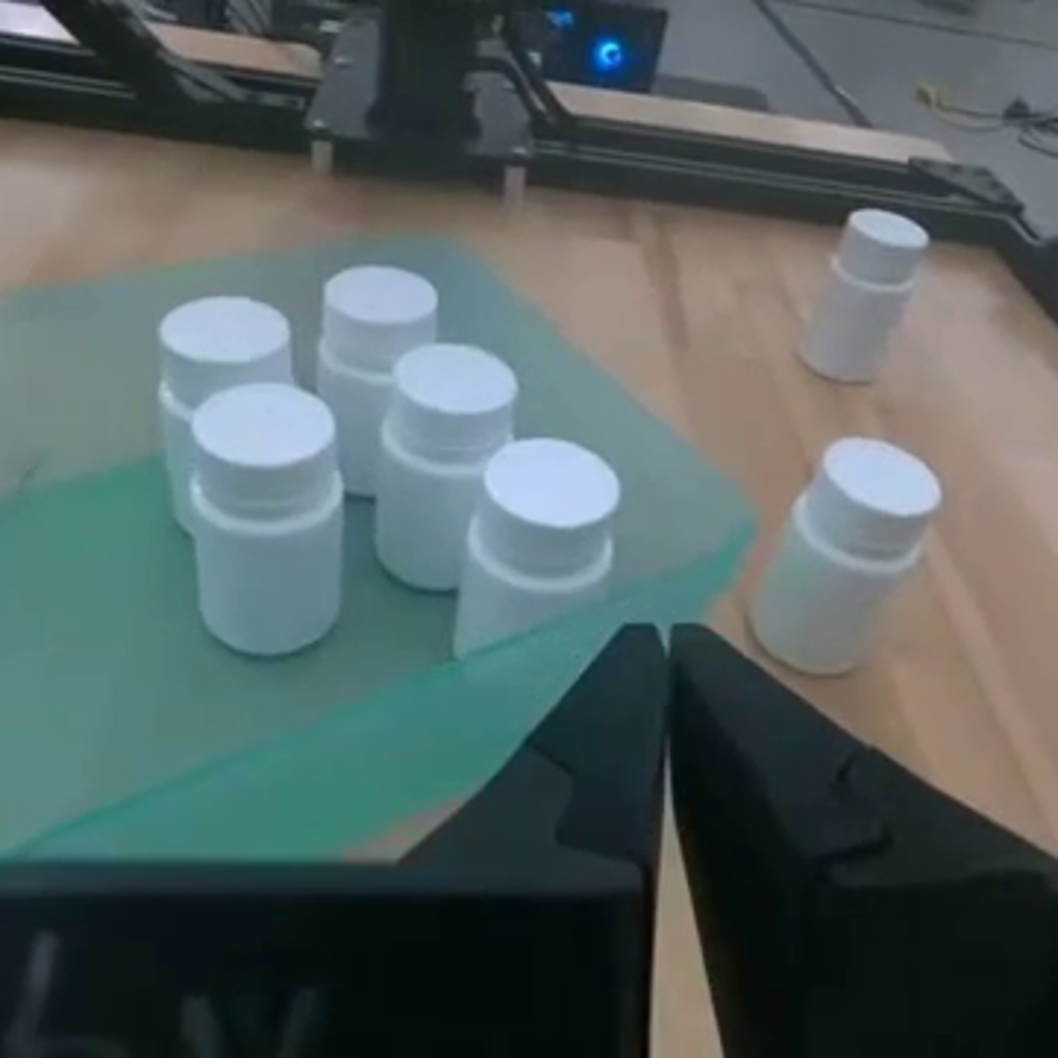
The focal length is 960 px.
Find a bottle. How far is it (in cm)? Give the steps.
Pixel: (862, 512)
Edges: (786, 528), (899, 584)
Span in pixels = √((899 − 786)² + (584 − 528)²) = 126 px
Actual span ≈ 3.7 cm
Distance = focal length × actual span / span in pixels = 960 × 3.7 / 126 = 28.2 cm
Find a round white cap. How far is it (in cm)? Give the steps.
Pixel: (221, 333)
Edges: (161, 363), (285, 325)
Span in pixels = √((285 − 161)² + (363 − 325)²) = 130 px
Actual span ≈ 3.6 cm
Distance = focal length × actual span / span in pixels = 960 × 3.6 / 130 = 26.6 cm
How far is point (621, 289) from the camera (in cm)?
49.0
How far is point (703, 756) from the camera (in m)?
0.090
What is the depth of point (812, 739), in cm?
7.9
